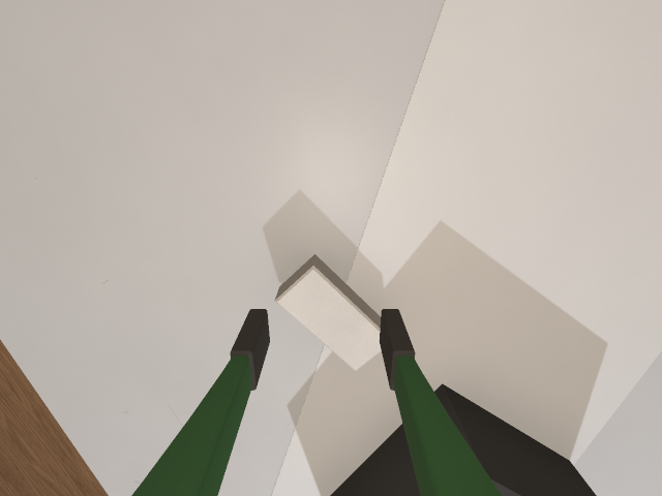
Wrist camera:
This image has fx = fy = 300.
Operator: So how far away from us is the spot at pixel (351, 405) in this picture in centimeters? Digits only.
Robot: 21.1
Operator: Which is closer: the spot at pixel (361, 479), the block at pixel (331, 312)?
Robot: block at pixel (331, 312)
Operator: Which is farther out, the spot at pixel (590, 138) or the spot at pixel (582, 413)?
Robot: spot at pixel (582, 413)
Operator: What's the length of the vector from the spot at pixel (70, 398) to the block at pixel (331, 312) in centimeters? Digits only.
Robot: 19.6
Operator: Depth estimate for the spot at pixel (49, 242), please. Use centimeters. Digits only.
Robot: 17.2
Operator: Give the 3D distance separating the spot at pixel (168, 376) and the spot at pixel (582, 413). Use centimeters. Digits only.
Robot: 28.8
